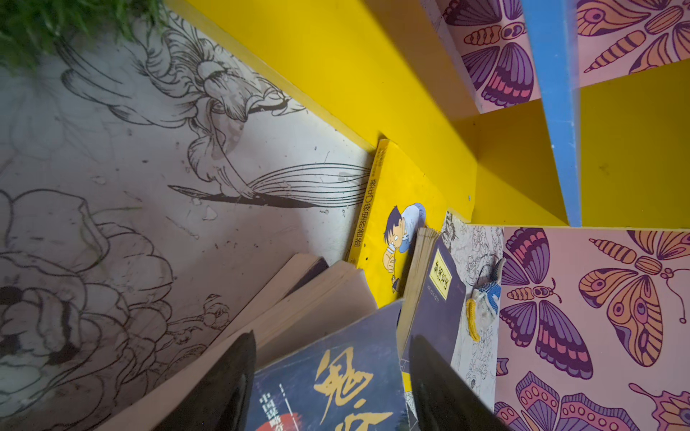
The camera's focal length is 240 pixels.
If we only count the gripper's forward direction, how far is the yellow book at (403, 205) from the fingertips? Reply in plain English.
Something like 0.158 m.
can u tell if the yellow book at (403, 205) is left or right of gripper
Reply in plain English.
The yellow book at (403, 205)? right.
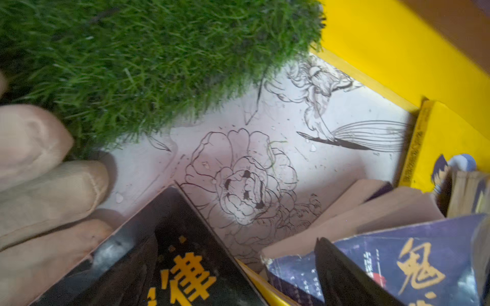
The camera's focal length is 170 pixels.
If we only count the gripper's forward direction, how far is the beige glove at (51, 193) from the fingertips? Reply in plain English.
Something like 0.019 m.
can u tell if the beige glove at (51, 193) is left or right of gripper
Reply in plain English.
The beige glove at (51, 193)? left.
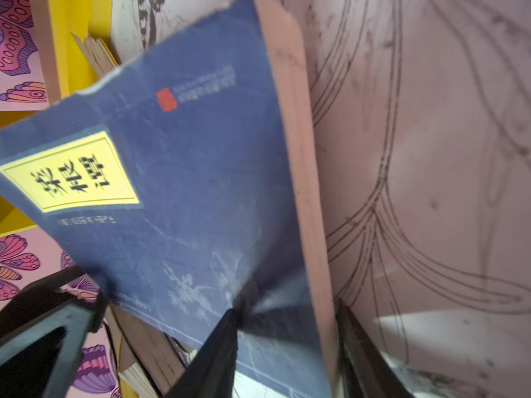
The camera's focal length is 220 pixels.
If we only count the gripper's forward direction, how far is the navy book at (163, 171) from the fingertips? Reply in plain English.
Something like 0.013 m.
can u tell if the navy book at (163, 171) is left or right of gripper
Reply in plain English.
The navy book at (163, 171)? left.
